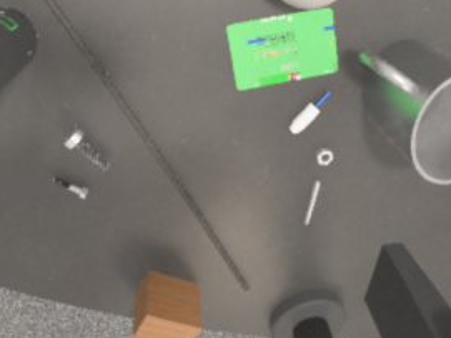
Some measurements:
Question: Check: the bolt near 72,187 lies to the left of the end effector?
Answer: yes

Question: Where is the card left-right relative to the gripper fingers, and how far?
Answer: right: 8.6 cm

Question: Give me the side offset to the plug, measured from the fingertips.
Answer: right: 11.0 cm

